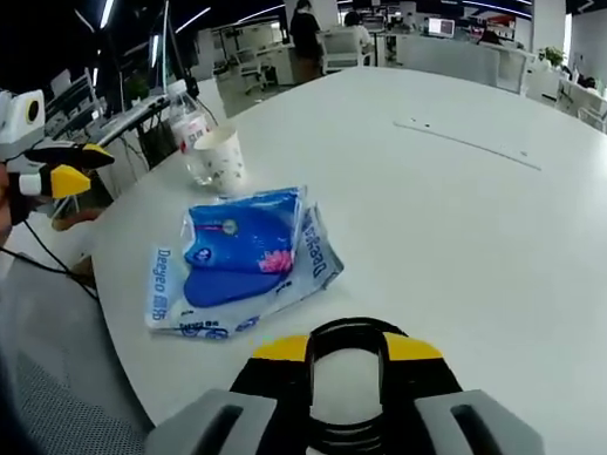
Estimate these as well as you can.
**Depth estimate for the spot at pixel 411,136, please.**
roughly 378 millimeters

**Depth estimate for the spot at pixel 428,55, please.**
roughly 796 millimeters

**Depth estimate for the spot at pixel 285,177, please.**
roughly 352 millimeters

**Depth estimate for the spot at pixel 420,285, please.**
roughly 194 millimeters

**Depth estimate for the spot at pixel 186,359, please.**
roughly 187 millimeters

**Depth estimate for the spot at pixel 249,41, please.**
roughly 4013 millimeters

